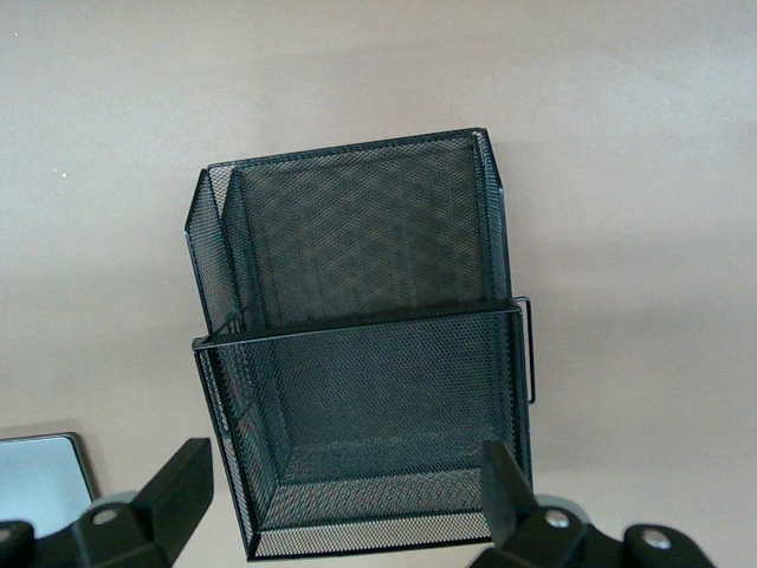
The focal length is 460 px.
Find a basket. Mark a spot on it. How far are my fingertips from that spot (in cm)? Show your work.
Where the fingertips would meet: at (351, 452), depth ~ 16.4 cm
Basket: at (361, 355), depth ~ 49.6 cm
Forward = object depth - fingertip depth = 49.6 - 16.4 = 33.2 cm
Right of the fingertips ~ -1.1 cm
Down from the fingertips ~ 1.6 cm
Distance = sqrt(forward**2 + right**2 + down**2) = sqrt(33.2**2 + (-1.1)**2 + 1.6**2) = 33.3 cm
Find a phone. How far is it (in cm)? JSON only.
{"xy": [45, 478], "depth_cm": 55.1}
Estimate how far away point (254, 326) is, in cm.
47.0
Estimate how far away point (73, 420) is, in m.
0.538
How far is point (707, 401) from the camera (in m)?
0.500
